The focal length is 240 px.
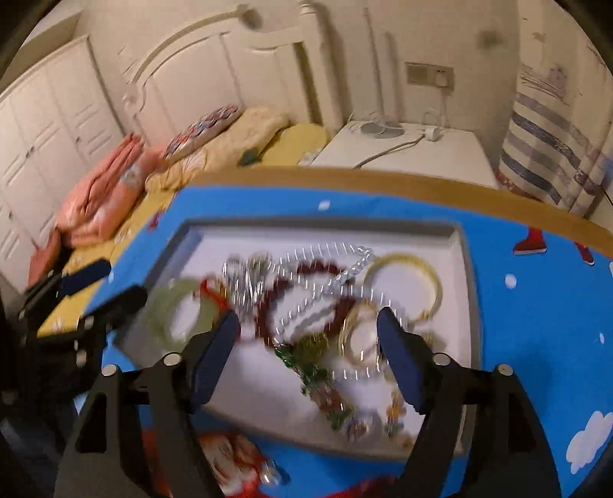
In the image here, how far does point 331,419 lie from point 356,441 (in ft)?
0.081

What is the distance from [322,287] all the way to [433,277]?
0.295 ft

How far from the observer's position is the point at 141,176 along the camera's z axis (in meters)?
0.860

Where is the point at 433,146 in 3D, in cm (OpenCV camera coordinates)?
(38.1, -32.3, 59.1)

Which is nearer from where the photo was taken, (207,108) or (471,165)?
(471,165)

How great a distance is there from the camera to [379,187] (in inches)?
10.24

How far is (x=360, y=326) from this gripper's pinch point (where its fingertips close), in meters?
0.050

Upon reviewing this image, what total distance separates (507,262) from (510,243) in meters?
0.027

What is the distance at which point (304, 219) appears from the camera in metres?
0.213

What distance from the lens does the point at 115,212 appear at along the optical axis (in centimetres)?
74.3

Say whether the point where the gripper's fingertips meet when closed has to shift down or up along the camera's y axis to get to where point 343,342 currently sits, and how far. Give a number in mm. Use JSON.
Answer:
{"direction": "down", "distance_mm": 25}

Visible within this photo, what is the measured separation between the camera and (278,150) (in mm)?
772

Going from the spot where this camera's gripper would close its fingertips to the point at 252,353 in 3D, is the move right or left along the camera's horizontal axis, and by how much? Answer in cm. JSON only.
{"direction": "left", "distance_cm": 4.4}

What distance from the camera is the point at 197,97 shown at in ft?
3.096

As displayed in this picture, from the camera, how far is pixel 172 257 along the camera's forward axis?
0.240m

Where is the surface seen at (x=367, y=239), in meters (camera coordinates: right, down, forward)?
(0.051, -0.012, 0.202)

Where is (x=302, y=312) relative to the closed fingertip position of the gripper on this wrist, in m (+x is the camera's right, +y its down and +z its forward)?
(-0.006, 0.009, 0.053)

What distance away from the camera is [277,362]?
159 mm

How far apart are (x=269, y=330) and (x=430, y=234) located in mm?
152

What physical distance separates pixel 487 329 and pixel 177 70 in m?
1.478

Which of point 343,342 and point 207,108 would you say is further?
point 207,108

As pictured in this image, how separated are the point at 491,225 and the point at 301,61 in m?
0.886

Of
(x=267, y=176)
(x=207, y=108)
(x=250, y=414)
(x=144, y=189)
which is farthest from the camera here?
(x=207, y=108)

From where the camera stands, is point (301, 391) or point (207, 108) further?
point (207, 108)

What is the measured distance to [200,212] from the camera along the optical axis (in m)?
0.310

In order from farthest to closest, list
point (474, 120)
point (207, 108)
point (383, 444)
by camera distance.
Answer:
point (207, 108) → point (474, 120) → point (383, 444)

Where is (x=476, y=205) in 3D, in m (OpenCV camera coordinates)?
(0.189, -0.054, 0.214)
